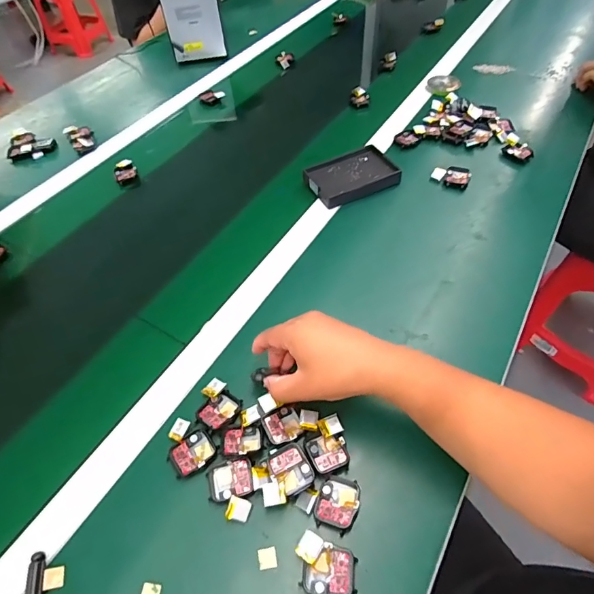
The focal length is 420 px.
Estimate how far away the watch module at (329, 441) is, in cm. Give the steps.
Edges: (318, 420), (334, 472)
Actual size ≈ 5.5 cm
Size in pixels = sqrt((334 - 318)^2 + (472 - 420)^2) = 54 px
Depth = focal length * actual size / size in pixels = 420 * 5.5 / 54 = 42.8 cm
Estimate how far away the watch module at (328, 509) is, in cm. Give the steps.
Edges: (300, 494), (356, 518)
Actual size ≈ 5.8 cm
Size in pixels = sqrt((356 - 300)^2 + (518 - 494)^2) = 61 px
Depth = focal length * actual size / size in pixels = 420 * 5.8 / 61 = 39.9 cm
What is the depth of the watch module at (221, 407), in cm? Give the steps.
Edges: (228, 390), (198, 421)
Actual size ≈ 4.7 cm
Size in pixels = sqrt((228 - 198)^2 + (421 - 390)^2) = 43 px
Depth = focal length * actual size / size in pixels = 420 * 4.7 / 43 = 45.9 cm
